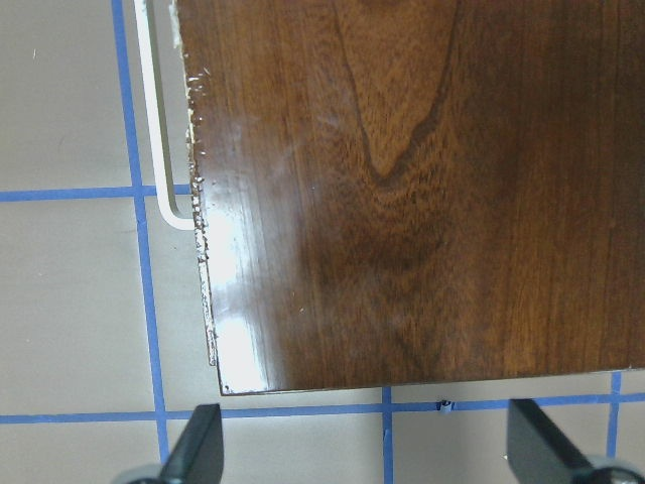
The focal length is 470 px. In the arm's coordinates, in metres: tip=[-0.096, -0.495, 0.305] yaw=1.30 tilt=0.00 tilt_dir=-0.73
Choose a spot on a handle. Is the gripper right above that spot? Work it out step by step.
Handle: at (156, 121)
Where the gripper would land: (349, 325)
Gap right in the image ≈ -0.118 m
Gap up in the image ≈ 0.121 m
Image right, in the arm's axes = (cos(yaw), sin(yaw)) = (cos(1.30), sin(1.30)) = (0.267, 0.964)
Image up, in the arm's axes = (-sin(yaw), cos(yaw)) = (-0.964, 0.267)
Move = gap right * image right + gap up * image up = -0.118 * (0.267, 0.964) + 0.121 * (-0.964, 0.267) = (-0.148, -0.081) m
Target = tip + move = (-0.096, -0.495) + (-0.148, -0.081) = (-0.244, -0.576) m
Length of the move = sqrt((-0.148)^2 + (-0.081)^2) = 0.169 m
Lined up (within 0.02 m)? 0.169 >= 0.02, so no
